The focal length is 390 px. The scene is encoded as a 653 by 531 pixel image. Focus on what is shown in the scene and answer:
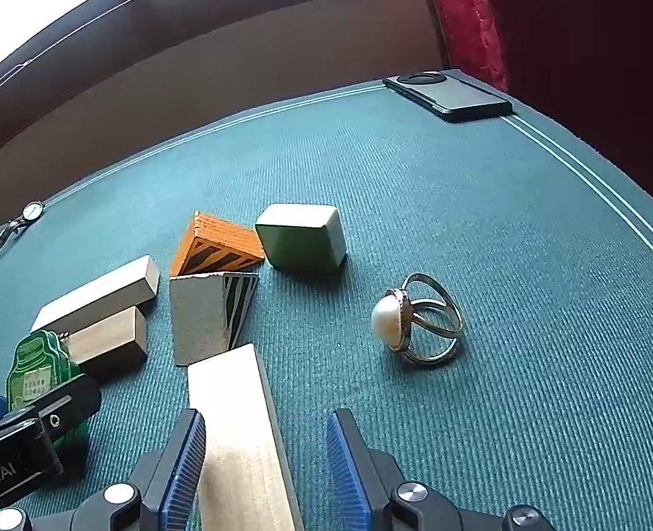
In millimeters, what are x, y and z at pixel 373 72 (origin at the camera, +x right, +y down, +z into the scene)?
(89, -327, 600)

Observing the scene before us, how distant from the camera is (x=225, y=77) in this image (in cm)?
58.8

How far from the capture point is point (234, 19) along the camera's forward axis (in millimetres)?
534

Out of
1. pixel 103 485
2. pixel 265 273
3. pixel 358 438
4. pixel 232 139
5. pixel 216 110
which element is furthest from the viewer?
pixel 216 110

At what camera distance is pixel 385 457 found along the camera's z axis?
89 mm

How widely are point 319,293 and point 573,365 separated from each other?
0.402ft

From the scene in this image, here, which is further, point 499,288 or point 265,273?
point 265,273

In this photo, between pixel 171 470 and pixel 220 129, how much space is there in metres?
0.435

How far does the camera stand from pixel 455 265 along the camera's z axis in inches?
7.32

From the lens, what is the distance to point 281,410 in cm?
14.4

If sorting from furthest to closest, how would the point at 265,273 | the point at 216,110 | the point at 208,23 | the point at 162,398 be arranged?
the point at 216,110 → the point at 208,23 → the point at 265,273 → the point at 162,398

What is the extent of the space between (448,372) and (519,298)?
0.172 ft

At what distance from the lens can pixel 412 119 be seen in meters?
0.341

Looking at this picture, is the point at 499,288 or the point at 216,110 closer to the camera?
the point at 499,288

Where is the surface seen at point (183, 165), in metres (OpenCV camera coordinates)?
(-0.146, -0.109, 0.379)

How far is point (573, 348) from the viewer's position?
5.37 inches

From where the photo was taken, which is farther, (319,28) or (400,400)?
(319,28)

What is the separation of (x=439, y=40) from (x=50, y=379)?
0.617 meters

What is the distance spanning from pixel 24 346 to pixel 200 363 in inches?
4.10

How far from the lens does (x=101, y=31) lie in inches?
19.62

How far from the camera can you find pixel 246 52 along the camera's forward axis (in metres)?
0.568

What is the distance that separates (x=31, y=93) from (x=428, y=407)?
0.807 m

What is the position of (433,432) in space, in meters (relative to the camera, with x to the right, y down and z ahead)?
(0.039, 0.057, 0.125)
